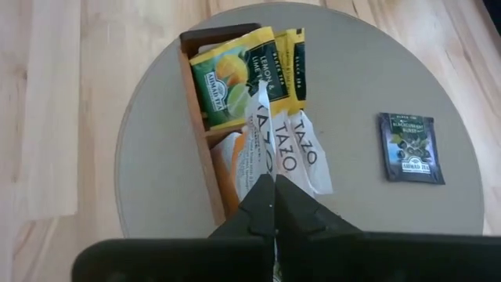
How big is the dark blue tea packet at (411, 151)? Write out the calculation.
Actual span: about 7.5 cm
Opposite edges: (406, 115), (416, 181)
Span in the image = sqrt((416 - 406)^2 + (181 - 115)^2) = 67 px
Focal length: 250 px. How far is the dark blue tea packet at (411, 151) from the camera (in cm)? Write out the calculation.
Distance = focal length * actual span / span in the image = 250 * 7.5 / 67 = 28.0 cm
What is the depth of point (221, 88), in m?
0.204
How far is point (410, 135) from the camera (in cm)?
27.8
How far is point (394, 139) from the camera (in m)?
0.274
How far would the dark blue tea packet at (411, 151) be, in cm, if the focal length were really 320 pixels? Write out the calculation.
Distance = focal length * actual span / span in the image = 320 * 7.5 / 67 = 35.8 cm
